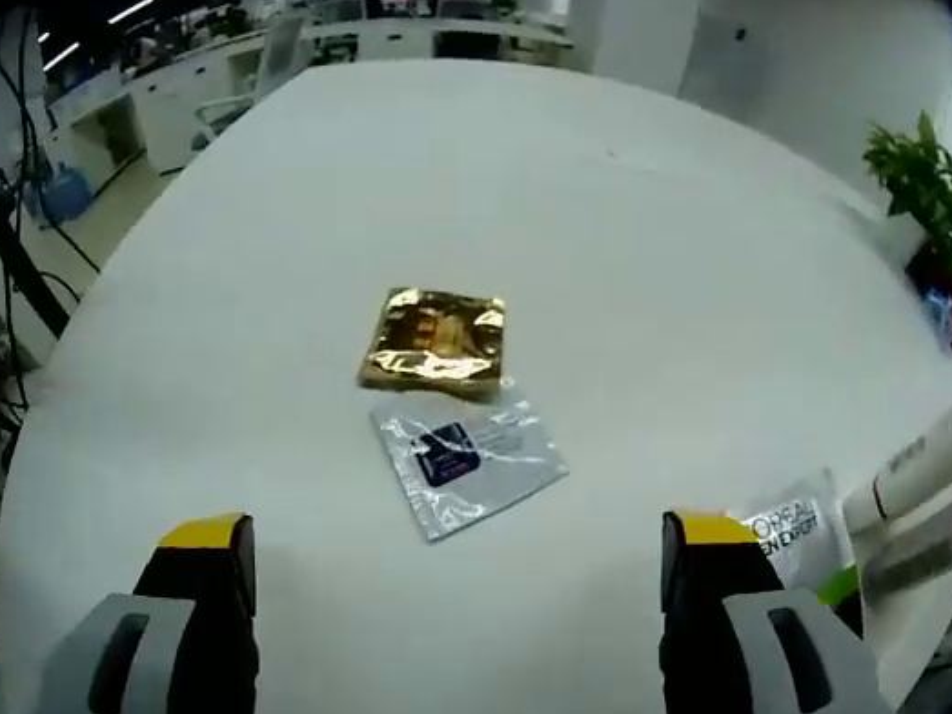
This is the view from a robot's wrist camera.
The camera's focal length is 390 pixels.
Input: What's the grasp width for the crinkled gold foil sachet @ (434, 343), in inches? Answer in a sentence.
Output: From the image, the width of the crinkled gold foil sachet @ (434, 343) is estimated at 2.5 inches.
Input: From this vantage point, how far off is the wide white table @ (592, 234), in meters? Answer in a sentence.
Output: The camera sees the wide white table @ (592, 234) at a depth of 0.251 meters.
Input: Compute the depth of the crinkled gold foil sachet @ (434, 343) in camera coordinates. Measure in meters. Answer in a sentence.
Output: The estimated depth of the crinkled gold foil sachet @ (434, 343) from the camera is 0.186 meters.
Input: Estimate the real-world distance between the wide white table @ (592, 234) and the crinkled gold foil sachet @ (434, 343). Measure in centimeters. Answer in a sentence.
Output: The distance of the wide white table @ (592, 234) from the crinkled gold foil sachet @ (434, 343) is about 15.0 centimeters.
